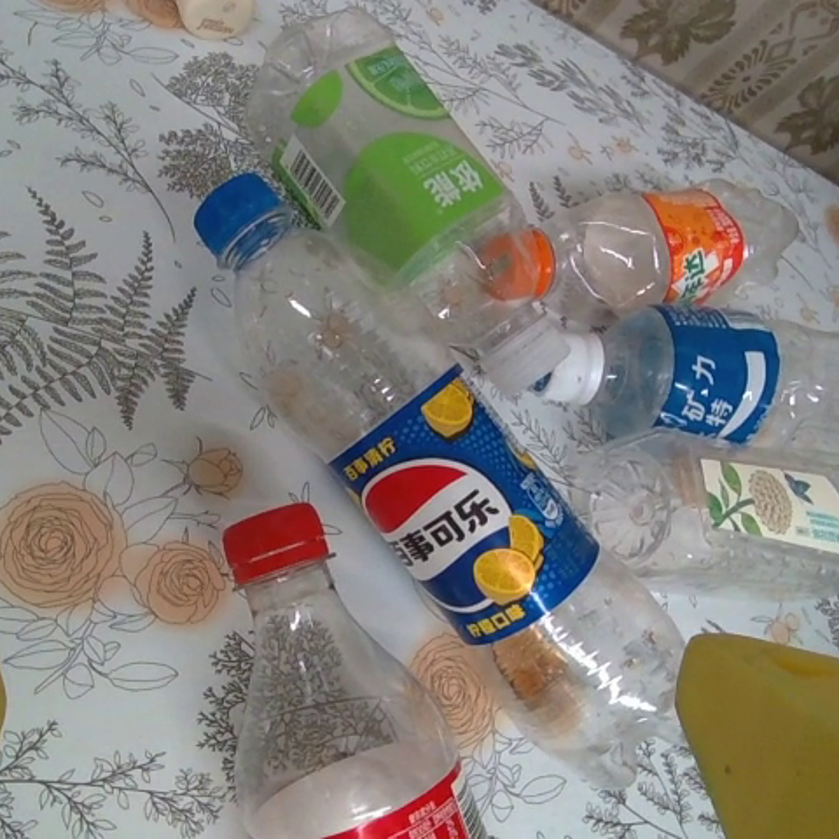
### Scanning sideways across the image, starting from which edge, left or right, would the orange-label bottle at (701, 235) turn up sooner?
Right.

### If I drag the orange-label bottle at (701, 235) straight toward the blue Pepsi label at (465, 507), which way does it move in the image, left or right?
Left.

### Starting from the middle of the photo, should the arm slide left or right to touch the white printed label at (796, 507)?
Right.

### Advising a photographer using on-camera flash on two matching objects: which risks being overexposed, the blue Pepsi label at (465, 507) or the orange-label bottle at (701, 235)?
The blue Pepsi label.

### Would shifting the blue Pepsi label at (465, 507) to the left, in the camera's view, reduce its clearance from the white printed label at (796, 507)?
No.

### Measuring distance in pixels from the image's bottom edge, which of the white printed label at (796, 507) or the orange-label bottle at (701, 235) is closer?
The white printed label.

